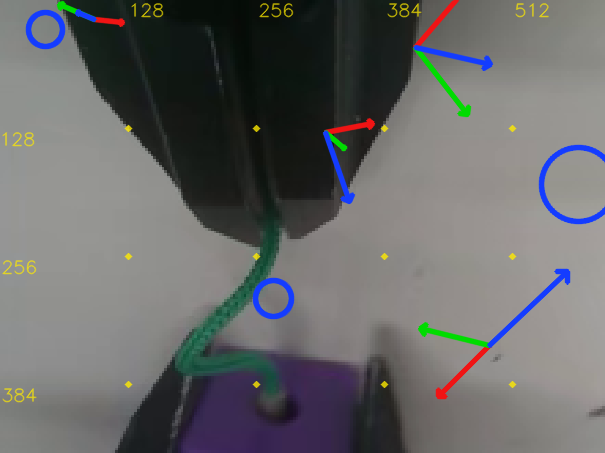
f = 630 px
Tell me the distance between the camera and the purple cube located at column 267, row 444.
around 9.8 cm

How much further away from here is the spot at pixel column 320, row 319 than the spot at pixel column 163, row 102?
around 5.1 cm

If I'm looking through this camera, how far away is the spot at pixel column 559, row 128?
around 9.8 cm

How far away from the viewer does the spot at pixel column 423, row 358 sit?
around 12.0 cm

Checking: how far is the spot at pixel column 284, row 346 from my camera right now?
around 11.9 cm

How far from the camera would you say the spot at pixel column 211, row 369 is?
around 10.8 cm

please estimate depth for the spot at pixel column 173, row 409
around 10.0 cm

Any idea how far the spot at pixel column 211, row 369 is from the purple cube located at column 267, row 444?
around 1.7 cm

